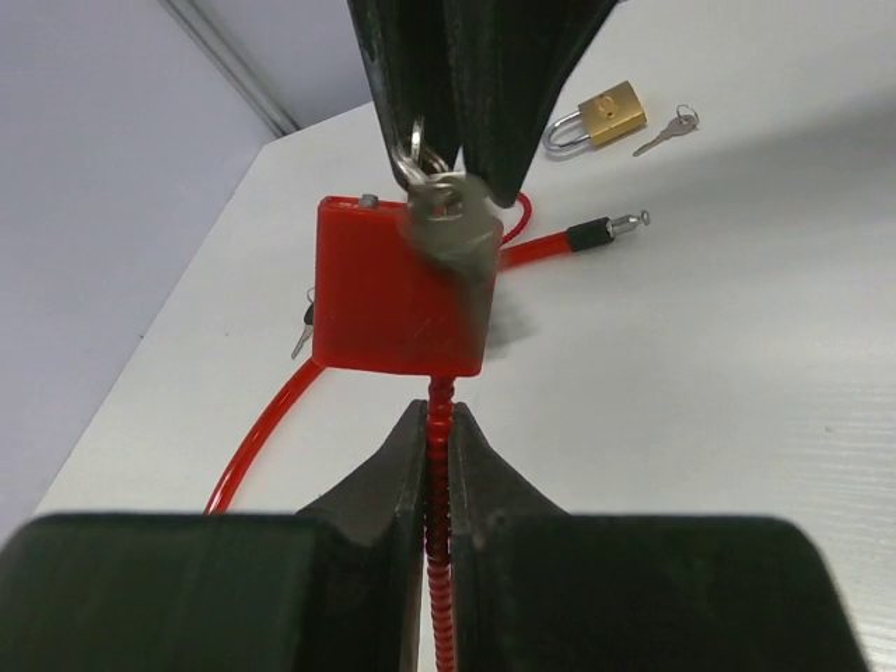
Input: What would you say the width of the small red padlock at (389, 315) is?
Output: around 2.5 centimeters
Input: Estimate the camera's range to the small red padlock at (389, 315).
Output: around 9.9 centimeters
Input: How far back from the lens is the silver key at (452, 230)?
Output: around 9.5 centimeters
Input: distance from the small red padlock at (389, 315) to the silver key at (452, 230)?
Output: around 1.9 centimeters
